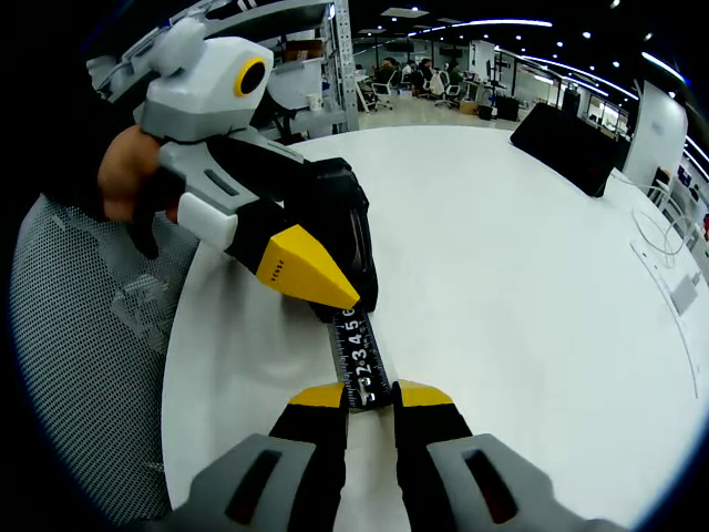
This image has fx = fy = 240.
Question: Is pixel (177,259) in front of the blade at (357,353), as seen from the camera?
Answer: No.

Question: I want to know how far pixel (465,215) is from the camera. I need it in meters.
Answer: 0.217

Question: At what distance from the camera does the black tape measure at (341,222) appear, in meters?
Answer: 0.117

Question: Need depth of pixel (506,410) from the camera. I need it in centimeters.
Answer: 10.2

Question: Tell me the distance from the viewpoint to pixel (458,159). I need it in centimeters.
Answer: 31.1

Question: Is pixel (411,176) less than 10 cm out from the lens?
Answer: No.

